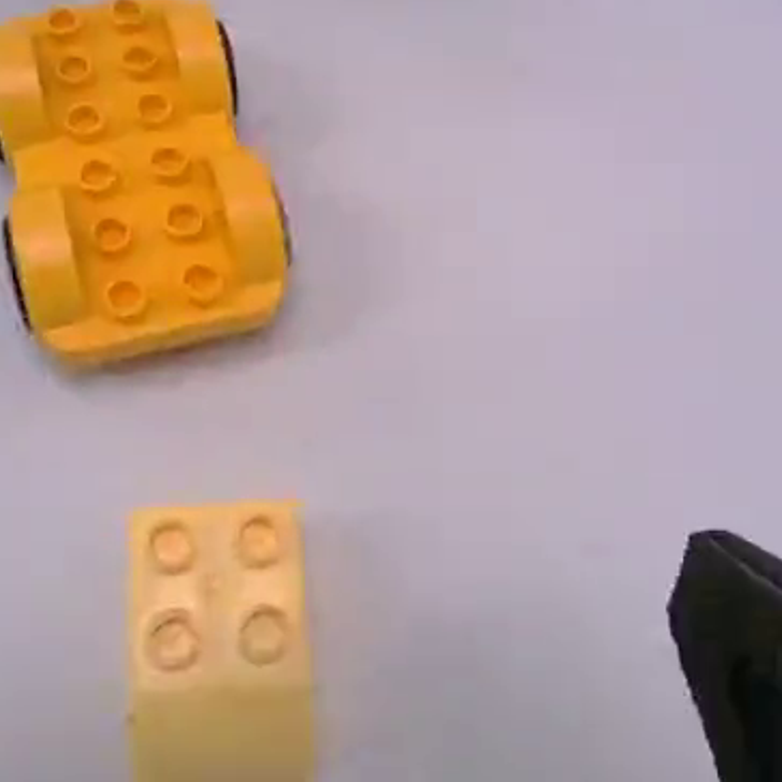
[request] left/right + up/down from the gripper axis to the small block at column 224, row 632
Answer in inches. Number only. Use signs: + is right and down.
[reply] [-0.4, 1.8]
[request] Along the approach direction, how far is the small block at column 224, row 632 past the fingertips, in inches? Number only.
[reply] 1.3
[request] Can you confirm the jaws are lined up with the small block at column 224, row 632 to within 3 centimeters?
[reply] No.
